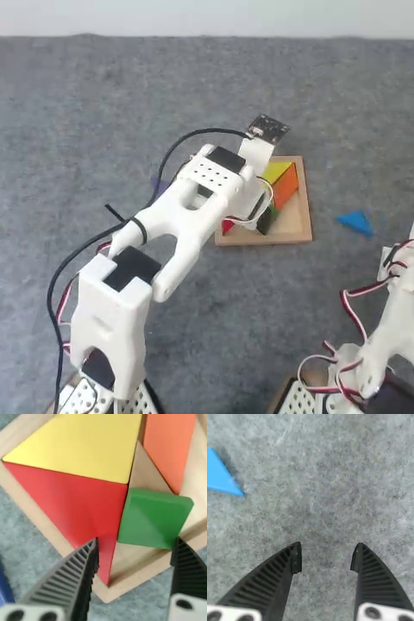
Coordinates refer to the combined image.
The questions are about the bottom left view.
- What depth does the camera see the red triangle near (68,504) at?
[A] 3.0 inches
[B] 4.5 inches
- B
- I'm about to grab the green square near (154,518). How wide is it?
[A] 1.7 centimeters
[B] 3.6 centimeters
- B
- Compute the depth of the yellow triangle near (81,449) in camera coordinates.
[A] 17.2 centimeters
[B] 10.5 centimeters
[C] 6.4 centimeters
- B
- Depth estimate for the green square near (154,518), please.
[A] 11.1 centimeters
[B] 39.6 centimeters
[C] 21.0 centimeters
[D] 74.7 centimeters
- A
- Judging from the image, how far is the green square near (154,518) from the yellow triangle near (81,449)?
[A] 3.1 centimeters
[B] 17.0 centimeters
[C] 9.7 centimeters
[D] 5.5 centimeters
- D
